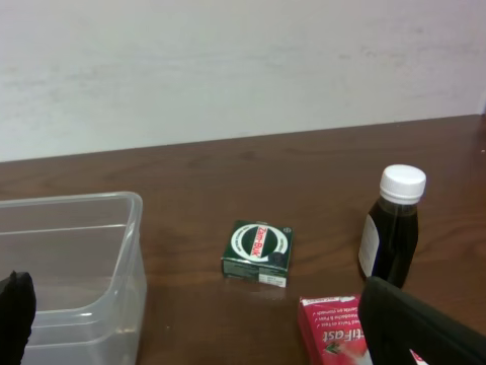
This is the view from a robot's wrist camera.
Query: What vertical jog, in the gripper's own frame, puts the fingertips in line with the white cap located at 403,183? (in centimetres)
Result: 3.3 down
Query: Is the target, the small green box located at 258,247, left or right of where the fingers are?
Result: right
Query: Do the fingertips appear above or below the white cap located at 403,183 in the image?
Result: below
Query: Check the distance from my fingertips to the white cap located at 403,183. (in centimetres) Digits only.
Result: 22.2
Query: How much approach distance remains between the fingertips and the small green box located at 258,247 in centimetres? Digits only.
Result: 19.4
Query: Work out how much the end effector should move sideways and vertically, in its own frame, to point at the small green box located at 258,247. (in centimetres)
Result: 6.0 to the right, then 12.2 down
